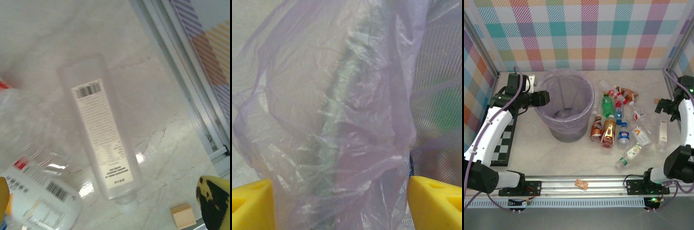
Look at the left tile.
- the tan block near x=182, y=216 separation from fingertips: 25.7cm
